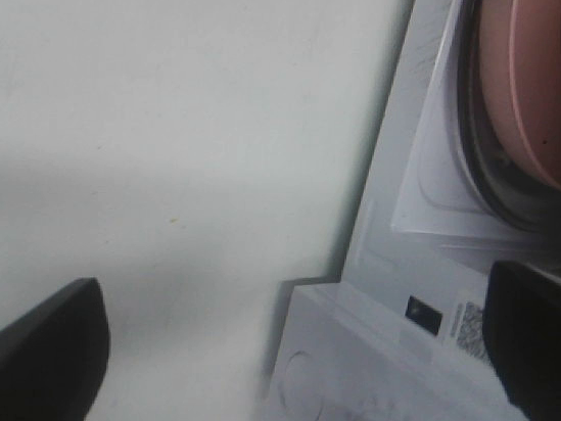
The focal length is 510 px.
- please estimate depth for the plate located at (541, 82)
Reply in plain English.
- Looks like 0.32 m.
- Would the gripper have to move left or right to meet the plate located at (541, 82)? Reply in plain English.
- That's right.
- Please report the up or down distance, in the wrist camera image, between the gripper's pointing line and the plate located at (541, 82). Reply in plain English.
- Approximately 0.01 m up.
